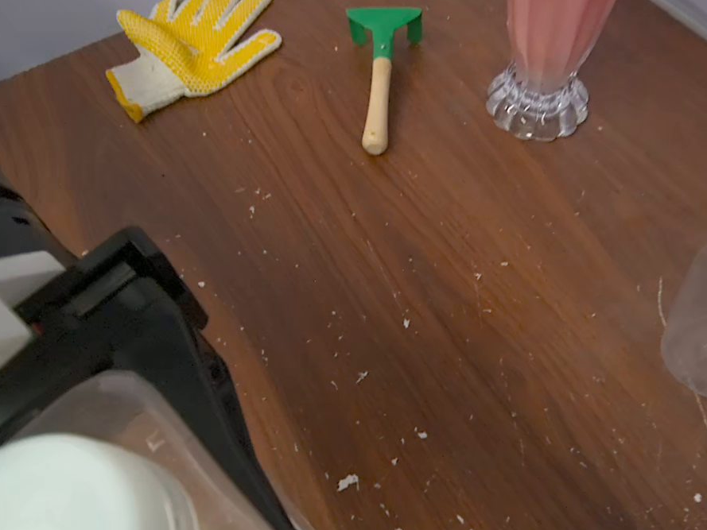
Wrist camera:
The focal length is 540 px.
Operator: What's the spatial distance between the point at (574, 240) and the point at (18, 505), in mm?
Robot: Roughly 412 millimeters.
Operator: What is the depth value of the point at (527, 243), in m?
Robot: Roughly 0.425 meters.
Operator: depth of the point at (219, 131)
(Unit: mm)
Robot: Roughly 528 millimeters.
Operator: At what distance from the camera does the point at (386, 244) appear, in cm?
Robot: Roughly 43.7 centimeters.
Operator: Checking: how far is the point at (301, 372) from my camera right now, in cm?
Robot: Roughly 38.3 centimeters.
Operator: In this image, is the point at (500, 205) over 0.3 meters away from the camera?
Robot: Yes.
